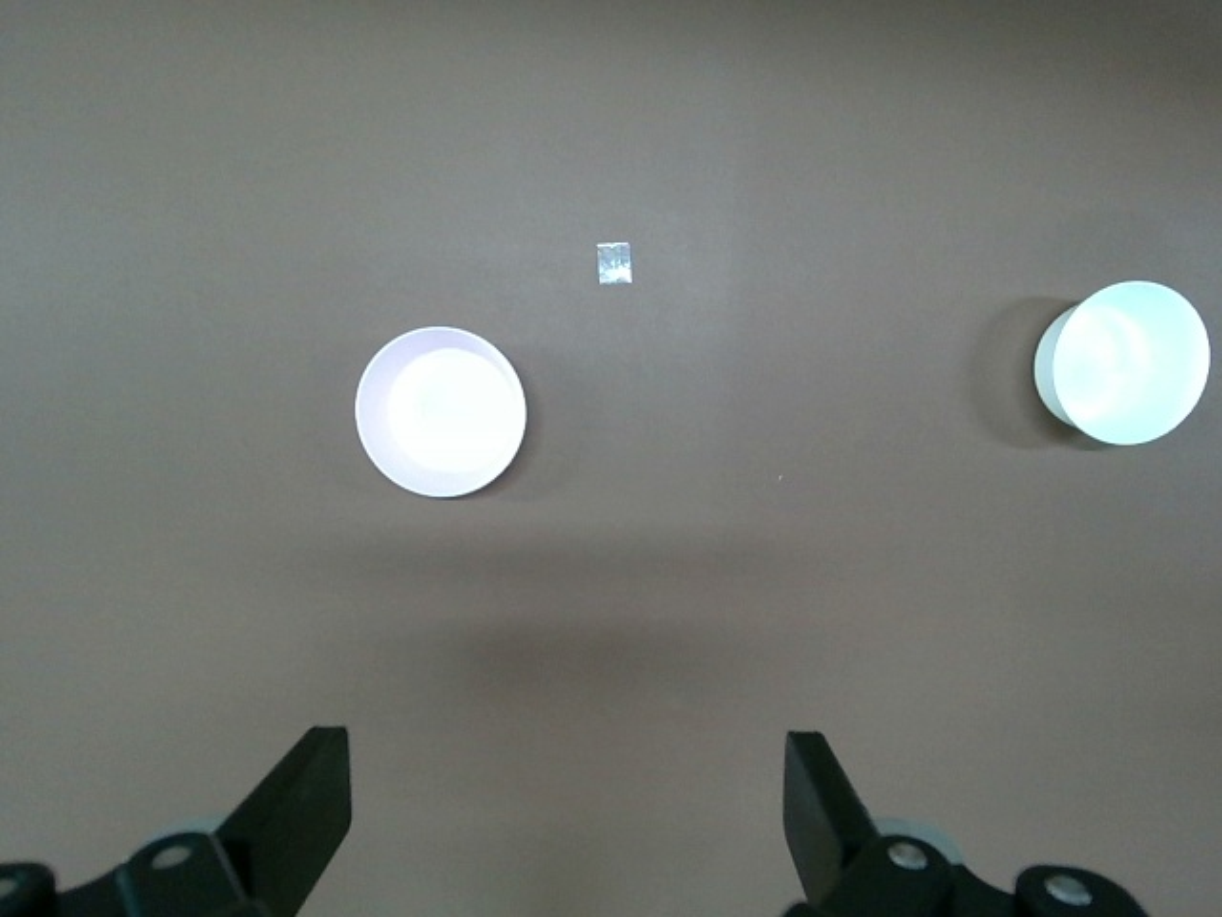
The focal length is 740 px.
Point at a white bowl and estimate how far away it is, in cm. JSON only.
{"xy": [440, 392], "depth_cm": 56.3}
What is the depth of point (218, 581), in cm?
57.6
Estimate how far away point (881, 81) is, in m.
0.55
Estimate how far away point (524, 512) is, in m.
0.58
